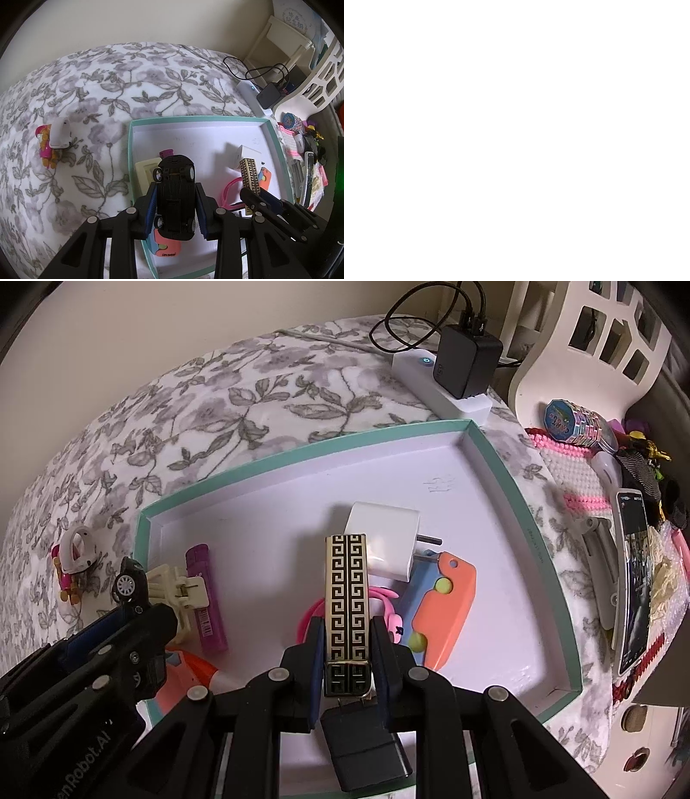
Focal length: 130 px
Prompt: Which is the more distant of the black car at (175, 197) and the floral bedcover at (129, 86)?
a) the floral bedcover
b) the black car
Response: a

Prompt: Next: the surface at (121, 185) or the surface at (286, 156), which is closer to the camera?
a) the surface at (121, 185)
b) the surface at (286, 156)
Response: a

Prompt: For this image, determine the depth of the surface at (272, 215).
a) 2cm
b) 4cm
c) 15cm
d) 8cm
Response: d

